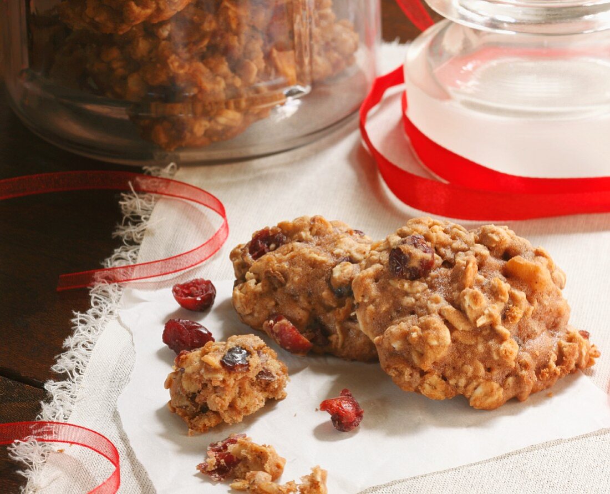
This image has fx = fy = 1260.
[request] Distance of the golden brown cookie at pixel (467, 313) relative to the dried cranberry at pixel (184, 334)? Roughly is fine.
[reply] 79 millimeters
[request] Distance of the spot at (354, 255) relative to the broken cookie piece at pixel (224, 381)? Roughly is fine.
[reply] 54 millimeters
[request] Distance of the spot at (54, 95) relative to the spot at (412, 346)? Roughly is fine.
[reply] 178 millimeters
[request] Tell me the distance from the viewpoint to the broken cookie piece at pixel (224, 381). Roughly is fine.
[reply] 325 millimeters
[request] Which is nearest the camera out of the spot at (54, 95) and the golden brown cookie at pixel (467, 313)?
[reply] the golden brown cookie at pixel (467, 313)
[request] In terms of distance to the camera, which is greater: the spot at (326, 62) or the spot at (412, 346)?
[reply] the spot at (326, 62)
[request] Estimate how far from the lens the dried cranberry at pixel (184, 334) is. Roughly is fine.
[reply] 349 millimeters
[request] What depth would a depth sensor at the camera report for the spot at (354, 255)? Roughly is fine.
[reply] 351 millimeters
